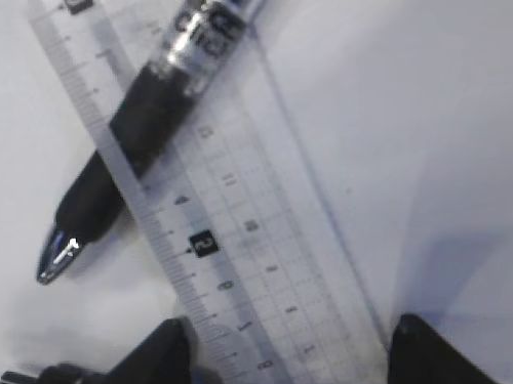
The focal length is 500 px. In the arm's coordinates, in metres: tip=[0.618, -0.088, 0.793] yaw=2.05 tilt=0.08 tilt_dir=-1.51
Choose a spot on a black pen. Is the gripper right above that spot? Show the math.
Black pen: pixel (153, 123)
Spot straight below the gripper: (287, 327)
Offset right in the image ~ -0.029 m
Offset up in the image ~ 0.049 m
Image right, in the arm's axes = (cos(yaw), sin(yaw)) = (cos(2.05), sin(2.05)) = (-0.461, 0.887)
Image up, in the arm's axes = (-sin(yaw), cos(yaw)) = (-0.887, -0.461)
Move = offset right * image right + offset up * image up = -0.029 * (-0.461, 0.887) + 0.049 * (-0.887, -0.461) = (-0.030, -0.048) m
Target = tip + move = (0.618, -0.088) + (-0.030, -0.048) = (0.588, -0.136) m
Distance to move = sqrt((-0.030)**2 + (-0.048)**2) = 0.057 m
Lined up (within 0.02 m)? 0.057 >= 0.02, so no
